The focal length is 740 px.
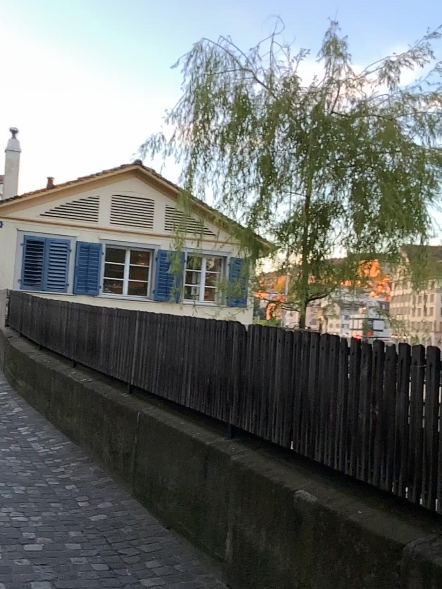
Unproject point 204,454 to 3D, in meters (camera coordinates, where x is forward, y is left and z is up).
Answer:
(4.21, 0.09, -0.91)

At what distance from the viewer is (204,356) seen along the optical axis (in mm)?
4464

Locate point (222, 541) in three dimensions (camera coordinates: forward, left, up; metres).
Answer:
(3.87, -0.01, -1.30)

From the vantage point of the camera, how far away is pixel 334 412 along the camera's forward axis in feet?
10.7

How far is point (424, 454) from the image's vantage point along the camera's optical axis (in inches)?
105

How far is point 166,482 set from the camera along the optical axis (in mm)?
4650

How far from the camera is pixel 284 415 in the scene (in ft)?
11.9

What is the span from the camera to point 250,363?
3.97 meters

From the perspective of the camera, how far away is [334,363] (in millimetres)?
3300

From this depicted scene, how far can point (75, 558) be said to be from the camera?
3.92 m

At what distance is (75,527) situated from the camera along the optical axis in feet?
14.4

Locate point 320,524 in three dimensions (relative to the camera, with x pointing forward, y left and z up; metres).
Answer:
(3.06, -0.41, -0.95)
